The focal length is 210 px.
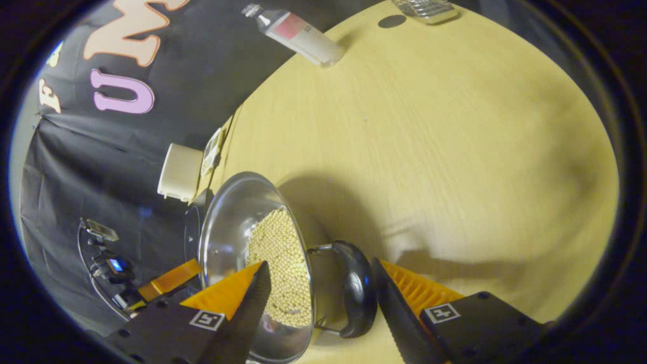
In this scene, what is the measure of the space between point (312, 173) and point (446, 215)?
0.17 metres

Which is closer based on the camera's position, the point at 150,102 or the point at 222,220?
the point at 222,220

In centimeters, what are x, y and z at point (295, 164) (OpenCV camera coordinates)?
(-4.0, -2.9, 29.6)

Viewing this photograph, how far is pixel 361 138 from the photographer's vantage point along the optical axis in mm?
222

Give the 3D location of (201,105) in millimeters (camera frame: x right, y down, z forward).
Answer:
(-403, -290, 551)

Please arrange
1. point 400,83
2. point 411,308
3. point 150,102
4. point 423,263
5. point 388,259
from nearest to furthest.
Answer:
1. point 411,308
2. point 423,263
3. point 388,259
4. point 400,83
5. point 150,102

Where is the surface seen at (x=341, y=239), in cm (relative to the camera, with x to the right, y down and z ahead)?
(1.9, 6.8, 20.5)

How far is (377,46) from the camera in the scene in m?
0.24

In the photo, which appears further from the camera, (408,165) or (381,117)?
(381,117)

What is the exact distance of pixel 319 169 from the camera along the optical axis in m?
0.26

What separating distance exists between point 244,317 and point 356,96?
10.91 inches

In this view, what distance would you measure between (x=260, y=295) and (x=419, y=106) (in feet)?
0.75

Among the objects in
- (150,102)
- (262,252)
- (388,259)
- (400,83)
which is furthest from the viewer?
(150,102)

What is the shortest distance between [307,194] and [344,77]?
8.05 inches

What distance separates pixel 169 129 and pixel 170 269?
942 mm

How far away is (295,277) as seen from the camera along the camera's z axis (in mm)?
228

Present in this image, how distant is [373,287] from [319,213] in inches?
5.31

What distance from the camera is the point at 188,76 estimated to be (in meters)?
0.41

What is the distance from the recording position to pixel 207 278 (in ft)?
0.91

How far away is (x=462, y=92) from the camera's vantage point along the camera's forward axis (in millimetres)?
147

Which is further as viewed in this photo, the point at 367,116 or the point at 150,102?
the point at 150,102

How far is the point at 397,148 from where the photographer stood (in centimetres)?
18.7

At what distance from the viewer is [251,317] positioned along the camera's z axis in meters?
0.09
